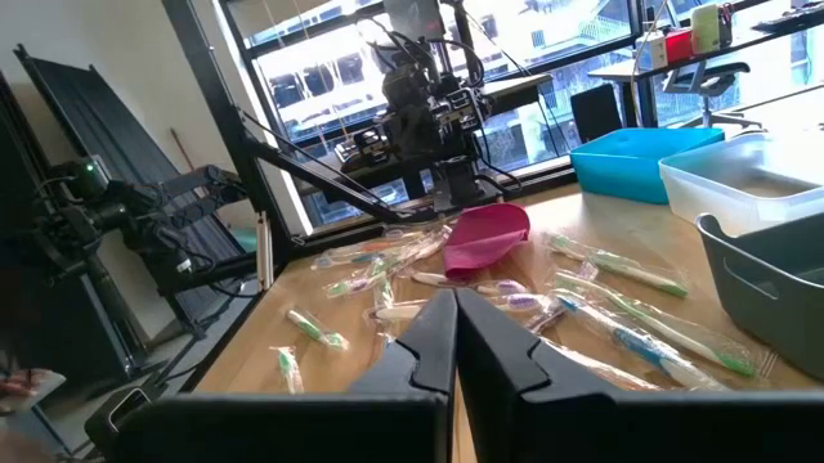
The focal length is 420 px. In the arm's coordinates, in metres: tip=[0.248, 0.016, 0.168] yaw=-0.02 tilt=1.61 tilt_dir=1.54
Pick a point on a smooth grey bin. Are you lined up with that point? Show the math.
Smooth grey bin: at (774, 281)
Spot straight below the gripper: below the picture
Gap right in the picture ≈ 0.175 m
Gap up in the picture ≈ 0.133 m
Picture right, in the arm's axes = (cos(yaw), sin(yaw)) = (cos(-0.02), sin(-0.02)) = (1.000, -0.020)
Picture up, in the arm's axes = (-sin(yaw), cos(yaw)) = (0.020, 1.000)
Move = gap right * picture right + gap up * picture up = 0.175 * (1.000, -0.020) + 0.133 * (0.020, 1.000) = (0.178, 0.130) m
Target = tip + move = (0.248, 0.016) + (0.178, 0.130) = (0.426, 0.146) m
Length of the move = sqrt(0.178^2 + 0.130^2) = 0.220 m
Lined up (within 0.02 m)? 0.220 >= 0.02, so no
